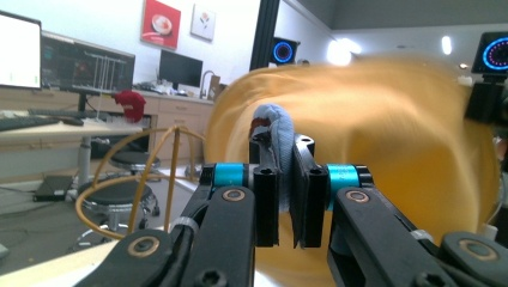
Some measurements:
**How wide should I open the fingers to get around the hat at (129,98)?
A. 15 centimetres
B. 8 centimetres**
A

